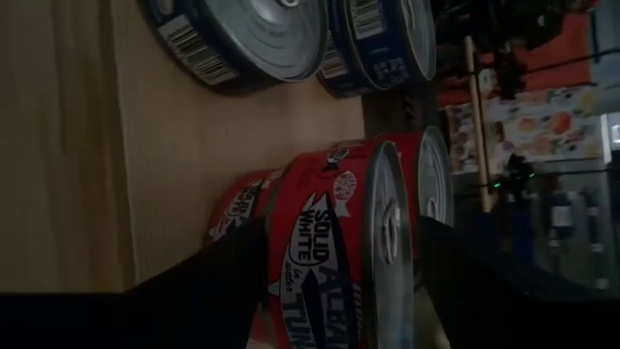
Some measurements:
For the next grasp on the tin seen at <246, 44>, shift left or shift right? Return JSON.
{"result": "left"}
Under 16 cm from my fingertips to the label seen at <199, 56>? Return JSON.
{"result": true}
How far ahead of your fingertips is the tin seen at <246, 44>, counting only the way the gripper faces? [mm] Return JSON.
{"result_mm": 33}
